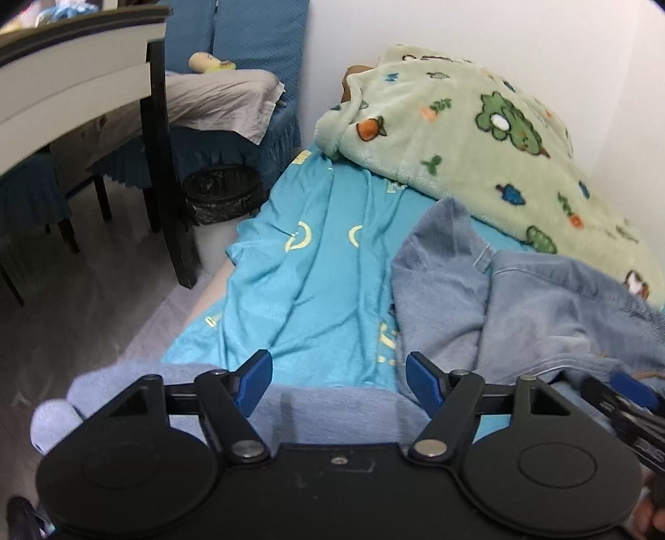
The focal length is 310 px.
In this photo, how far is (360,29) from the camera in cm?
78.3

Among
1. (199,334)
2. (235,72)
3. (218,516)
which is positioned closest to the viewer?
(218,516)

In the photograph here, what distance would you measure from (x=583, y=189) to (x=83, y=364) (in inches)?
51.60

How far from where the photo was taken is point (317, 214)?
431mm

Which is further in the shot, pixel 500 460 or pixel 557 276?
pixel 557 276

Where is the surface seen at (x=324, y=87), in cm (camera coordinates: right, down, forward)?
(-5.8, -71.2, 95.0)

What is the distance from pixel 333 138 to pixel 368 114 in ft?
0.298

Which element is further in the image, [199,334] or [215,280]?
[215,280]

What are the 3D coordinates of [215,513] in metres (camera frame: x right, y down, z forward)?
(-0.022, 0.040, 0.039)

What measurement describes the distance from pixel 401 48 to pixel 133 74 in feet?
2.498

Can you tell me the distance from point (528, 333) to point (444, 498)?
0.893 ft

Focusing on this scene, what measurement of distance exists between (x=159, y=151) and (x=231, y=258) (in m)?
0.381

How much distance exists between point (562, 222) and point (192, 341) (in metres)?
0.625

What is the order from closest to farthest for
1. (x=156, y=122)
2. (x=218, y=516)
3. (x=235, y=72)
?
(x=218, y=516), (x=156, y=122), (x=235, y=72)

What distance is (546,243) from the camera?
454 mm

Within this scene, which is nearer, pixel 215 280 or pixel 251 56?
pixel 215 280

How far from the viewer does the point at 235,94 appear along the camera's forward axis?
61.7 cm

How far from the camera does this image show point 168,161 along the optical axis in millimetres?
564

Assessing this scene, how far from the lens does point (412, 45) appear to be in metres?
0.750

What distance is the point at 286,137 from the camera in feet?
2.871

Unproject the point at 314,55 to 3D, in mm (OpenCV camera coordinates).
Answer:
(-95, -814, 872)

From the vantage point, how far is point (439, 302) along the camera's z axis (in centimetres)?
30.1

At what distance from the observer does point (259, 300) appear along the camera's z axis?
1.000 ft
